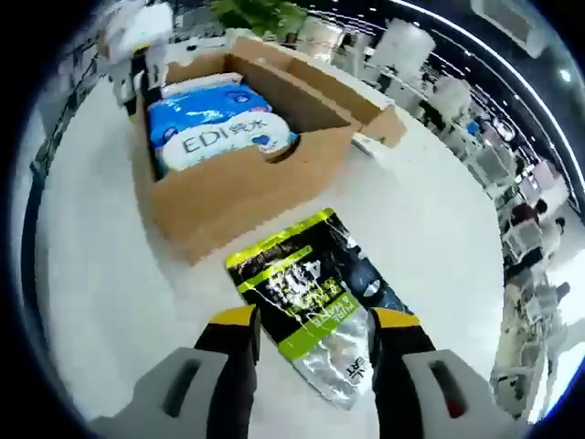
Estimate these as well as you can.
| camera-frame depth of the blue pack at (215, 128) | 14.6 centimetres |
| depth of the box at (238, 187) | 12.0 centimetres |
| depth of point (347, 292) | 15.6 centimetres |
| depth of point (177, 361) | 4.8 centimetres |
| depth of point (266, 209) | 16.3 centimetres |
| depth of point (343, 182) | 23.5 centimetres |
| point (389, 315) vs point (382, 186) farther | point (382, 186) |
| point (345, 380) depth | 10.9 centimetres |
